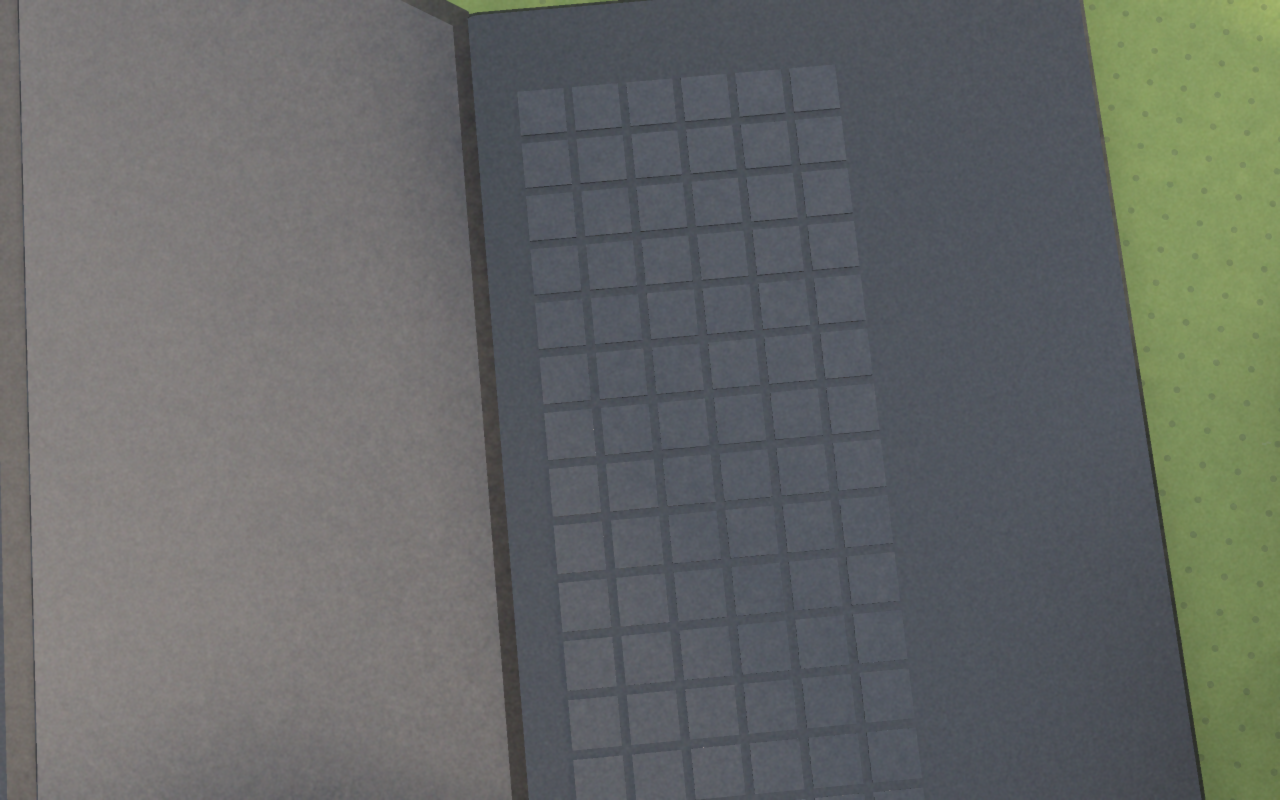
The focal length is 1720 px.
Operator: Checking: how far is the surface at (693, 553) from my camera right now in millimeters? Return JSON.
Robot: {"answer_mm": 565}
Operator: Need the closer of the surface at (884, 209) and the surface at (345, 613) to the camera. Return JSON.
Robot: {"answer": "surface at (345, 613)"}
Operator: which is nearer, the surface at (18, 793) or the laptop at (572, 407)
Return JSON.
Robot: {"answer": "surface at (18, 793)"}
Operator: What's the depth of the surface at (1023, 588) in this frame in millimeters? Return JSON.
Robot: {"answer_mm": 564}
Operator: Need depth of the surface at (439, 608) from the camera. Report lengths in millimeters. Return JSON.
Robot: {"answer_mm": 528}
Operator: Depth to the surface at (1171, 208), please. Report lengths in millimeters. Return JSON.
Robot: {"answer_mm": 603}
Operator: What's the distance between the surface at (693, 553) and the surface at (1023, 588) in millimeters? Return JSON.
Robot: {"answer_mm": 109}
